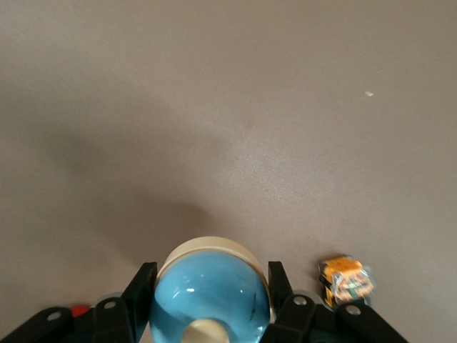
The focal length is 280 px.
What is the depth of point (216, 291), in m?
0.116
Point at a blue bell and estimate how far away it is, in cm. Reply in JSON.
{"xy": [211, 290], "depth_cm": 11.6}
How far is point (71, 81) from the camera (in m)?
0.202
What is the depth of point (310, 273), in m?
0.240
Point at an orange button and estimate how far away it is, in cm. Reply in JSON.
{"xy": [345, 280], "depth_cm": 21.7}
